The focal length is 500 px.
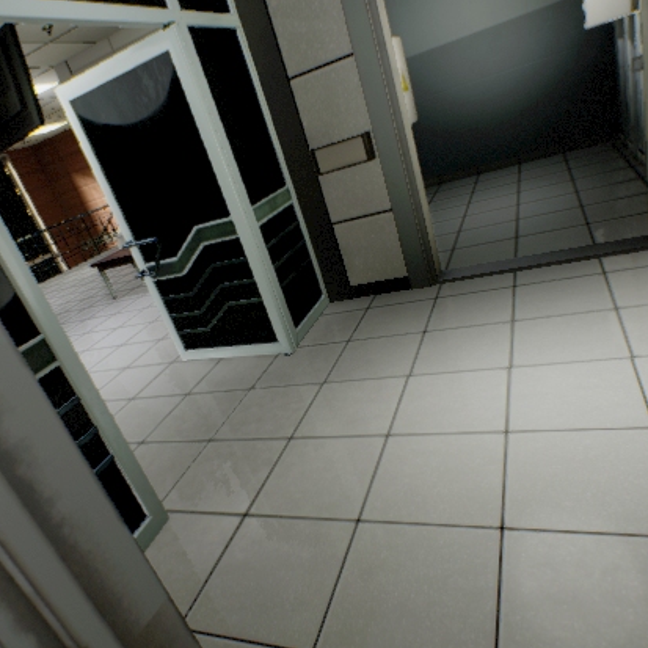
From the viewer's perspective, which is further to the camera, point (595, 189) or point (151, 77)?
point (595, 189)

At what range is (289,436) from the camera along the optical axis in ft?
8.10

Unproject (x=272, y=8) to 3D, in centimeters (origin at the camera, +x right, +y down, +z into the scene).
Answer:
(-33, -198, 325)

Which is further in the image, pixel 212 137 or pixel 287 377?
pixel 287 377

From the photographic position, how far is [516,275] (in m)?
3.44

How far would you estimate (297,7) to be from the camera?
10.5 feet

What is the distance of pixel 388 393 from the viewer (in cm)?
257

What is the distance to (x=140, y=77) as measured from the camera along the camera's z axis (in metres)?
2.87

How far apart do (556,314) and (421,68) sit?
486 centimetres

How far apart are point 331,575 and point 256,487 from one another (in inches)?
25.2

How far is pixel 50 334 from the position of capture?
1.77 m

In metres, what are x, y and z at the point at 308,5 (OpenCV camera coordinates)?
(-0.10, -1.95, 3.18)

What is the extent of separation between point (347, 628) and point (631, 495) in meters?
0.98

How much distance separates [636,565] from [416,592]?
0.61 m

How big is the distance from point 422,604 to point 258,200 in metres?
2.56

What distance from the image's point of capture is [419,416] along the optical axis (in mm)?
2308

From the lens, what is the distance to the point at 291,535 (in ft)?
6.10

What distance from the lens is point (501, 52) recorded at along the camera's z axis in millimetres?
6160

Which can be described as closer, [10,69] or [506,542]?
[506,542]

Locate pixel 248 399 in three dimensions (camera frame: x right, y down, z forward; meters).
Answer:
(-0.45, 0.46, 2.96)

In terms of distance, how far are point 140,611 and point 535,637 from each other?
3.33ft

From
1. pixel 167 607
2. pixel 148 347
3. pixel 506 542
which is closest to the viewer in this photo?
pixel 167 607

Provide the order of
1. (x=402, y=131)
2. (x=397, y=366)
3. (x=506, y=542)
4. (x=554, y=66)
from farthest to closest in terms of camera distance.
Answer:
(x=554, y=66), (x=402, y=131), (x=397, y=366), (x=506, y=542)
